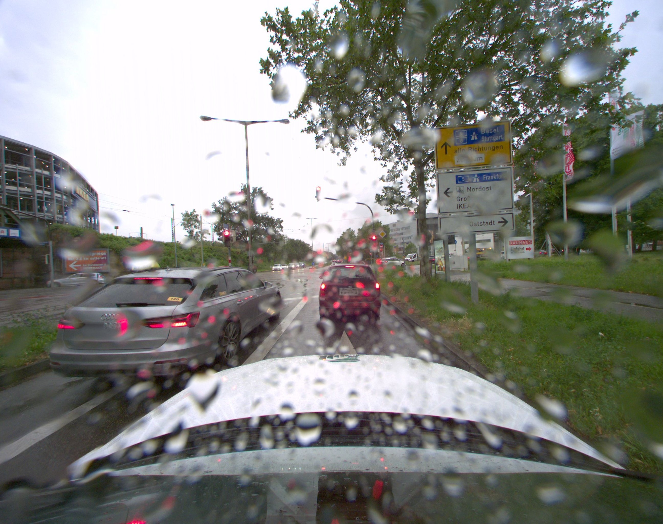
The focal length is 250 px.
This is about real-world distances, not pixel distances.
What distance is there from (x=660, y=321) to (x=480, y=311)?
2781 mm

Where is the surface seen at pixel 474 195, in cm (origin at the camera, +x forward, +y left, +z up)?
(671, -373, 174)

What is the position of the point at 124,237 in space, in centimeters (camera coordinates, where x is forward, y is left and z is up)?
(3749, 3191, 346)

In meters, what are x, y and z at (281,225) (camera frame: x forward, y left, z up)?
(66.24, 14.56, 9.33)

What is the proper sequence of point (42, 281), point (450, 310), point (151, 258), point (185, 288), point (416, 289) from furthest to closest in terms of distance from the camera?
1. point (151, 258)
2. point (42, 281)
3. point (416, 289)
4. point (450, 310)
5. point (185, 288)

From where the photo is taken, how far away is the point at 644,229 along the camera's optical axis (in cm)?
825

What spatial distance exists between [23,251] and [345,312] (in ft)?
130

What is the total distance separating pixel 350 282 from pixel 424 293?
354 centimetres

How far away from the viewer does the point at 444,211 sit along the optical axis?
22.3 ft

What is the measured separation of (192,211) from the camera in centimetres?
4642

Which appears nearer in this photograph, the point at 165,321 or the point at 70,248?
the point at 165,321

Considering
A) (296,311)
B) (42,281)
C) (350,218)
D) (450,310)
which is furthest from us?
(42,281)

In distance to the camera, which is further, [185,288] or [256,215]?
[256,215]

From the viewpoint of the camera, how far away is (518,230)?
647 cm

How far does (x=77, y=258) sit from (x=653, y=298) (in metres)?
44.8

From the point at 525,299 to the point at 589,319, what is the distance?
2780 mm

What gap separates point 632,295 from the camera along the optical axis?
746 cm

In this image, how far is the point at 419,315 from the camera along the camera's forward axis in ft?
20.5

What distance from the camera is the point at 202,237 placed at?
155 ft

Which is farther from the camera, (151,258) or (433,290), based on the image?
(151,258)

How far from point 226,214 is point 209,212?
387cm

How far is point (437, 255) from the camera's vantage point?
7.00 meters

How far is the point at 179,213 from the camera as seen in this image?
4492 cm
